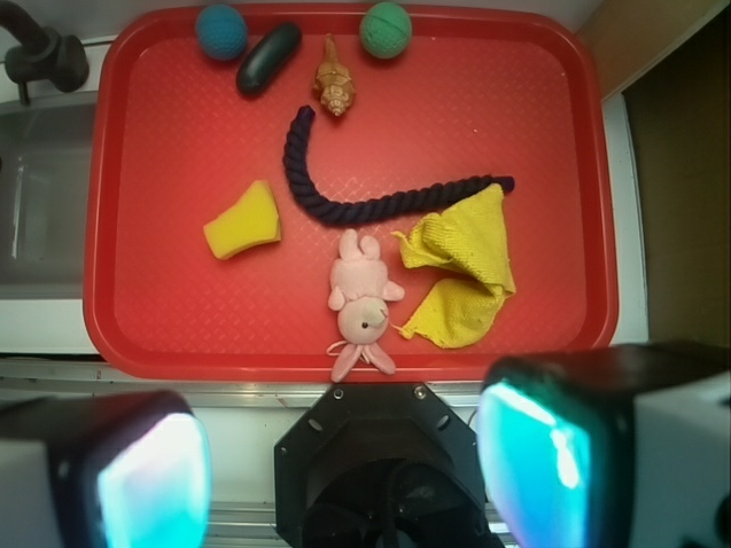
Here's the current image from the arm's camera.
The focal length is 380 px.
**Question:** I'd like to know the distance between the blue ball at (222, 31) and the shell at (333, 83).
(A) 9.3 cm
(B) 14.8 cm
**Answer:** A

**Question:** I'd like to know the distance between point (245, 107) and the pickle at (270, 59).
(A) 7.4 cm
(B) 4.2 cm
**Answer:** B

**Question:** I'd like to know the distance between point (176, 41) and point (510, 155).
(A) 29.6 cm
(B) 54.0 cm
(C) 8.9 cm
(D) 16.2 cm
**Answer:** A

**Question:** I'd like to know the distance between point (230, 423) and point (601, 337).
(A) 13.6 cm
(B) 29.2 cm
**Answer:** B

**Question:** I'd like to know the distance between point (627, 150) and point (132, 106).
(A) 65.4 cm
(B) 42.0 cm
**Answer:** B

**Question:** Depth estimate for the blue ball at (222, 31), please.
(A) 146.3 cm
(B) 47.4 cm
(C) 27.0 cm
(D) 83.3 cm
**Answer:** C

